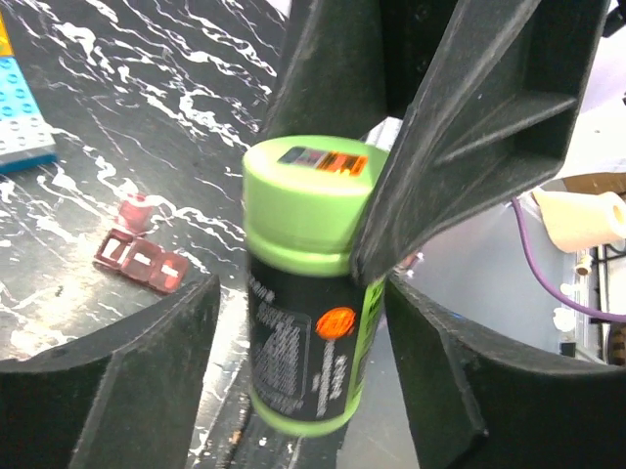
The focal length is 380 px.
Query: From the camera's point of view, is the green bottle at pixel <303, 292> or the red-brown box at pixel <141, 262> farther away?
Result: The red-brown box
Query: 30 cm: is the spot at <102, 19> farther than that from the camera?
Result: Yes
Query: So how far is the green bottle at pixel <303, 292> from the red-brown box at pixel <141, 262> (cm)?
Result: 32 cm
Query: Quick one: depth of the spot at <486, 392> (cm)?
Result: 7 cm
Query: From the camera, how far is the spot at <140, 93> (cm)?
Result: 46 cm
